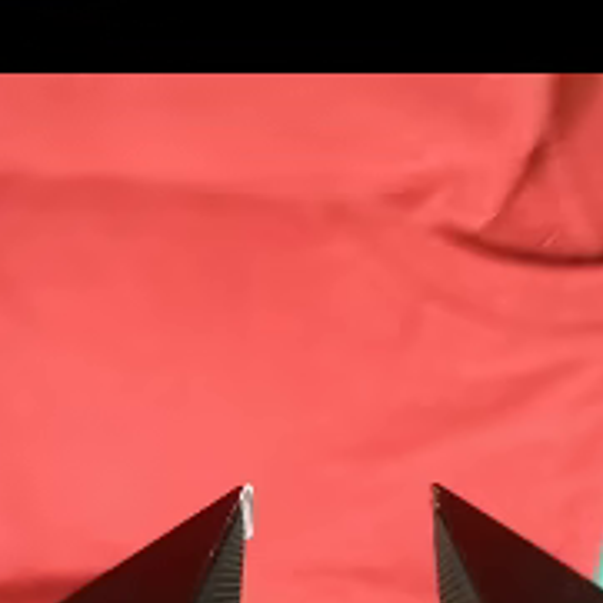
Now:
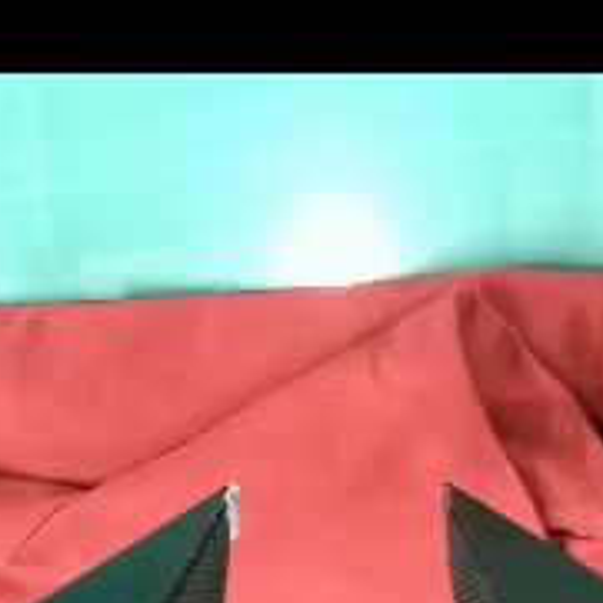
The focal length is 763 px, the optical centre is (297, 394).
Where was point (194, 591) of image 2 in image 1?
on the gripper
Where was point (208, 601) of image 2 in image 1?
on the gripper
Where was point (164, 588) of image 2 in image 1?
on the gripper
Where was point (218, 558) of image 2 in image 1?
on the gripper
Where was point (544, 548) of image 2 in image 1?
on the gripper
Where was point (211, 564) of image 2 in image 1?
on the gripper
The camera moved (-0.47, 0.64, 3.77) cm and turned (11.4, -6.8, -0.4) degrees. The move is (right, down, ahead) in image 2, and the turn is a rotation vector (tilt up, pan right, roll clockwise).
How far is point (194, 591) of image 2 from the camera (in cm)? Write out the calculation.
Match in image 1: it moves with the camera, so can't triangulate
Depth by eye ≈ 13.4 cm
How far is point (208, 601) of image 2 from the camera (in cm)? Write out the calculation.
Match in image 1: it moves with the camera, so can't triangulate
Depth by eye ≈ 14.3 cm
